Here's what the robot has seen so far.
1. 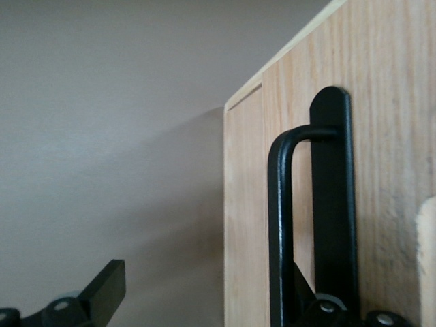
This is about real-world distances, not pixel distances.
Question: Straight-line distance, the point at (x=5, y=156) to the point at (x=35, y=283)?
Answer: 15.1cm

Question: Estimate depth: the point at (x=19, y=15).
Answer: 31.5cm

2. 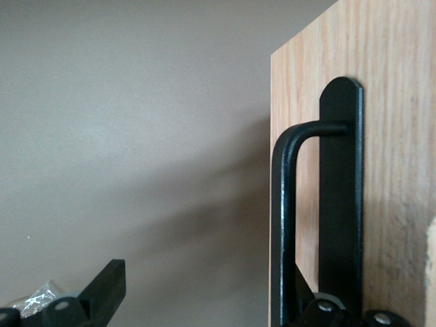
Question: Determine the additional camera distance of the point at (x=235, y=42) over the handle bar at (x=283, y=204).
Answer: 25.3cm

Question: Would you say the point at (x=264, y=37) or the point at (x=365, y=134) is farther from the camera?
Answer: the point at (x=264, y=37)

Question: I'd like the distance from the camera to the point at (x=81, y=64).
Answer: 32.5cm

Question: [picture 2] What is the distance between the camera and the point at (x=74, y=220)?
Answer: 33.2cm

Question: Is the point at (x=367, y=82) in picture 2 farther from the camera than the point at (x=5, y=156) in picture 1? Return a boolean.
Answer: false

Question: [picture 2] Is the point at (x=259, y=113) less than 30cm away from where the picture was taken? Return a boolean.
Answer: false

